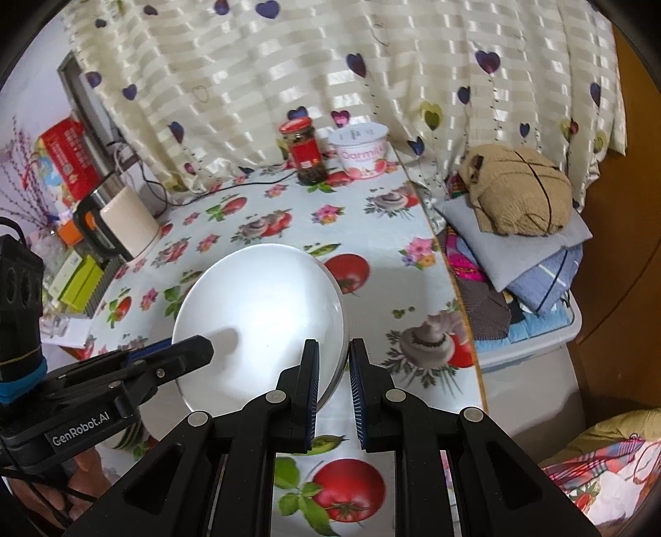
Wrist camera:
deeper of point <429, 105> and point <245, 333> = Point <429, 105>.
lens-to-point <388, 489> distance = 16.2 cm.
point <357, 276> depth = 31.4 cm.
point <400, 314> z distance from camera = 26.7 cm.
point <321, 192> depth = 46.4 cm.
